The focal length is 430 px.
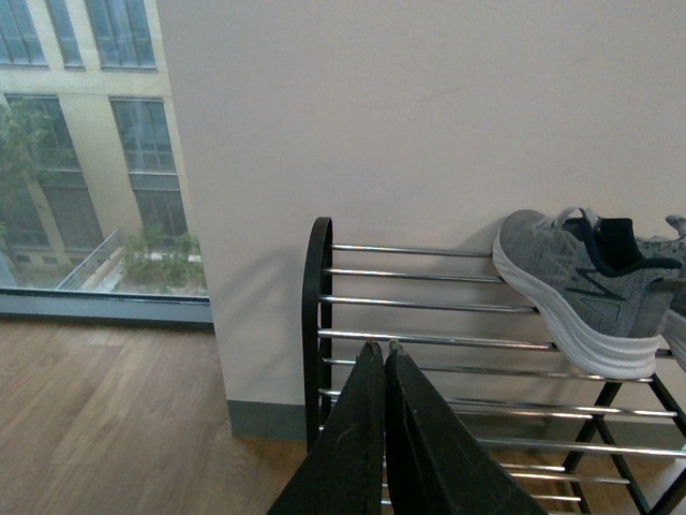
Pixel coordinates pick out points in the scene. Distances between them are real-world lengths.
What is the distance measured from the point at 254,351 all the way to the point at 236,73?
442 millimetres

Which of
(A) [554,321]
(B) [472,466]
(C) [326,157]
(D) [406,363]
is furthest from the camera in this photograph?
(C) [326,157]

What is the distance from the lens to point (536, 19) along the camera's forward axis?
1.441 feet

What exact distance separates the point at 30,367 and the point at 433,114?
47.04 inches

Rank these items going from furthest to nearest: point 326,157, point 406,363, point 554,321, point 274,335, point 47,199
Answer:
point 47,199
point 274,335
point 326,157
point 554,321
point 406,363

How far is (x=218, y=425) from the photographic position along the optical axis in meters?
0.954

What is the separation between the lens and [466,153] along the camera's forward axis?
0.519 metres

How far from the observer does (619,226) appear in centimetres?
39.7

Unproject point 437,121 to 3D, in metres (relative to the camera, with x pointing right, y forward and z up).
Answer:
(0.112, 0.502, 0.167)

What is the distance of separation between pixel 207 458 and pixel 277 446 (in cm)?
14.4

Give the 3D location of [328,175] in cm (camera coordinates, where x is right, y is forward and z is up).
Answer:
(-1.8, 55.2, 11.3)

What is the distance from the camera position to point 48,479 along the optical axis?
0.840 meters

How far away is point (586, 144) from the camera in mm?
501

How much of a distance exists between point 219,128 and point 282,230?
0.516 feet

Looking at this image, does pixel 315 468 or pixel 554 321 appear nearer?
pixel 315 468

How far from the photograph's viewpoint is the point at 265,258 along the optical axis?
24.57 inches

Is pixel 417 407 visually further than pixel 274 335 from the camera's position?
No

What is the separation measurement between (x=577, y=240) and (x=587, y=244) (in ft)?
0.053

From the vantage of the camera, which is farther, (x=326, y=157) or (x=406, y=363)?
(x=326, y=157)

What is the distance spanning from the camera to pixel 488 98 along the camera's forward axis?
0.483 meters

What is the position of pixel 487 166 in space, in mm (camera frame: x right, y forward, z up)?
(177, 525, 119)

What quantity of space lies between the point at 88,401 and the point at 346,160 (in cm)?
89.9

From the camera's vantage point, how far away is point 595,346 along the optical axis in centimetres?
35.8
